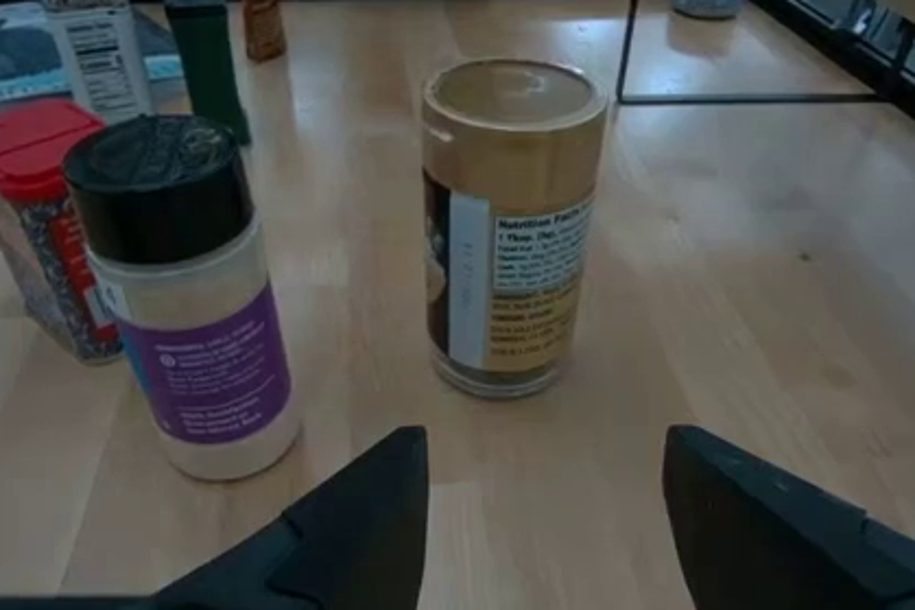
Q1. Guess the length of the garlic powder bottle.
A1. Approx. 116 mm

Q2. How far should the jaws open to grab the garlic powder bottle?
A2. Approx. 43 mm

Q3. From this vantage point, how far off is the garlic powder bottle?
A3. Approx. 185 mm

